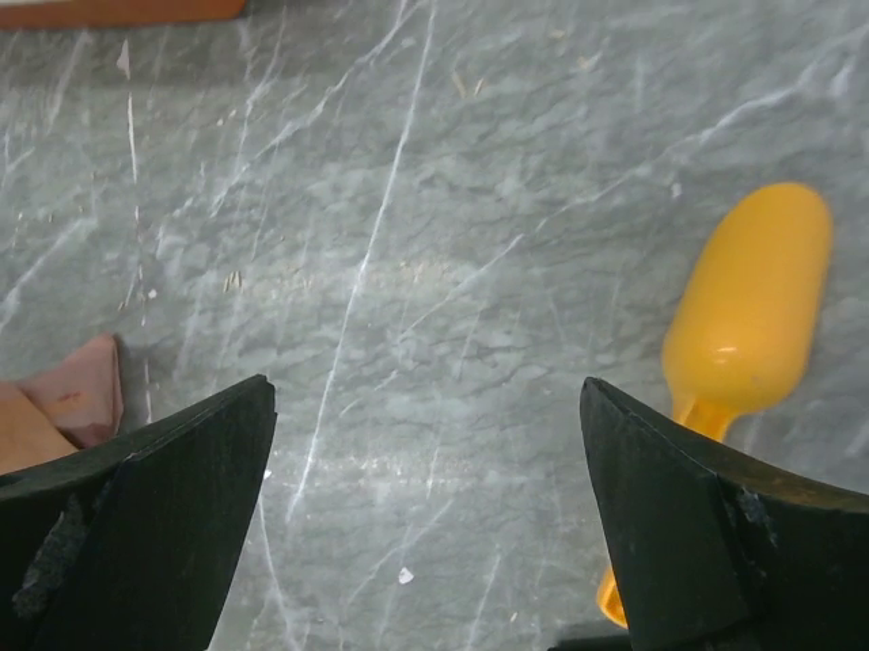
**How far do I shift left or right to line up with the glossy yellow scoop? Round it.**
0.14 meters to the right

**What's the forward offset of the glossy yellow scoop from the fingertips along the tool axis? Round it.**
0.06 meters

